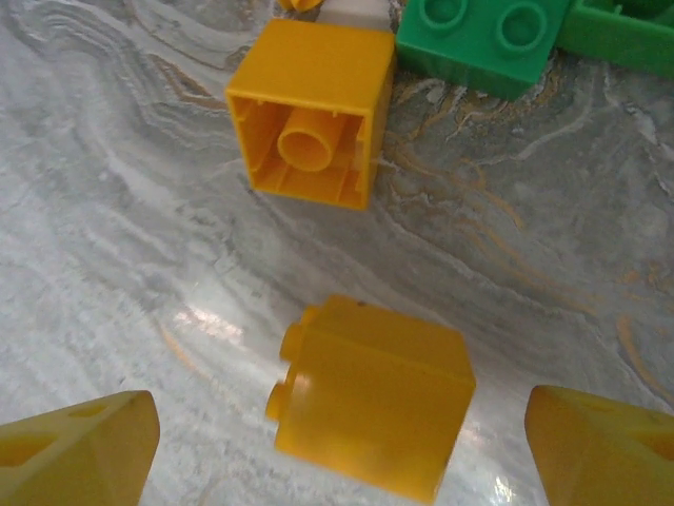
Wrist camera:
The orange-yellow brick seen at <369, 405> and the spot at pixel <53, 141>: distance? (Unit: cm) 12.5 centimetres
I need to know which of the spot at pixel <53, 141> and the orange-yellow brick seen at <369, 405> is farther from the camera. The spot at pixel <53, 141>
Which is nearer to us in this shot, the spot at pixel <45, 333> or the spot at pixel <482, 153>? The spot at pixel <482, 153>
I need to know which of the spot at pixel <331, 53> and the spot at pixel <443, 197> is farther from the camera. The spot at pixel <443, 197>
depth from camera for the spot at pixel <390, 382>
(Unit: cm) 8.7 centimetres
